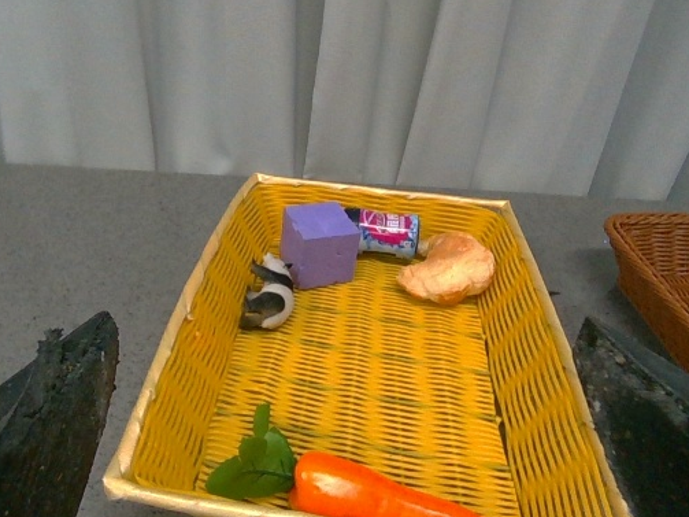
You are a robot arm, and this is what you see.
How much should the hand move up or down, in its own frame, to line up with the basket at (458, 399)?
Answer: Down by 26.2 centimeters.
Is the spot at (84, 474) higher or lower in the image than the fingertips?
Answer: Lower.
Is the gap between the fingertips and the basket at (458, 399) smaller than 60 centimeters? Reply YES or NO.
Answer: YES.
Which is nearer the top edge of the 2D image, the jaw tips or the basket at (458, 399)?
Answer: The jaw tips.
